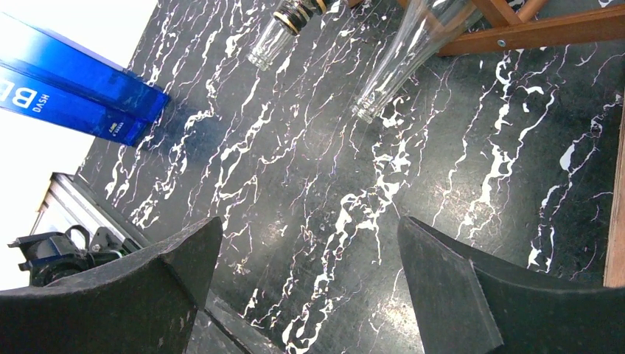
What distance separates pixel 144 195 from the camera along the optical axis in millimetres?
563

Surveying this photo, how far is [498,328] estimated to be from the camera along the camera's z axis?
69 mm

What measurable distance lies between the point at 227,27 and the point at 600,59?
1.689 feet

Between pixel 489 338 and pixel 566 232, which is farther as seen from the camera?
pixel 566 232

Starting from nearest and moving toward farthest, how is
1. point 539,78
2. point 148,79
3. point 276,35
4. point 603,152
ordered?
point 603,152 → point 539,78 → point 276,35 → point 148,79

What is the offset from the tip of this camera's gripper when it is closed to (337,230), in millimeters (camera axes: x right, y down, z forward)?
(33, 43, 247)

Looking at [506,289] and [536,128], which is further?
[536,128]

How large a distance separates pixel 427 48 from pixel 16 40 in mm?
501

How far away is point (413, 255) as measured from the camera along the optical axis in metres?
0.127

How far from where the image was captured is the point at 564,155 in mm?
309

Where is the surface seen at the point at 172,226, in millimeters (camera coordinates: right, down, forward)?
(-230, 76, 520)

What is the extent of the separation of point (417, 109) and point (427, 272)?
0.306 metres

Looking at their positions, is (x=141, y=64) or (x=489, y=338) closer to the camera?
(x=489, y=338)

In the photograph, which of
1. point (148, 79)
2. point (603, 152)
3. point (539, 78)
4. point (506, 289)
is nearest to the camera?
point (506, 289)

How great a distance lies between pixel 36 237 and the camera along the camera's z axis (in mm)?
442

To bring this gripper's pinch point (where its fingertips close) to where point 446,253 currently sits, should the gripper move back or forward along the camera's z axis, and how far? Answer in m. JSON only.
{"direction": "back", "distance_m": 0.054}

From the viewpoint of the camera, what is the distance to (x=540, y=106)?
0.326 meters

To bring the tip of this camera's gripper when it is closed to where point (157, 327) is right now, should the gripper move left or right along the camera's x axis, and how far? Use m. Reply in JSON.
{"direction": "left", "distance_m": 0.041}

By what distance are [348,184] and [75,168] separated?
619 millimetres

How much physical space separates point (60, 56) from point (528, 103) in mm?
598

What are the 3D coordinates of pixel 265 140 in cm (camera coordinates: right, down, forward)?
(-7.0, -5.8, 47.0)

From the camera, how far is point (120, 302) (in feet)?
0.233

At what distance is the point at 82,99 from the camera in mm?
496

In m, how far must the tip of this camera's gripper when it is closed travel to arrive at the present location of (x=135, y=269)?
0.081

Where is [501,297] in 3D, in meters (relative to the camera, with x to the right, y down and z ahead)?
(0.041, 0.025, 0.068)

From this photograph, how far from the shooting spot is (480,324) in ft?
0.250

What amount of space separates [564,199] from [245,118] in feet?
1.354
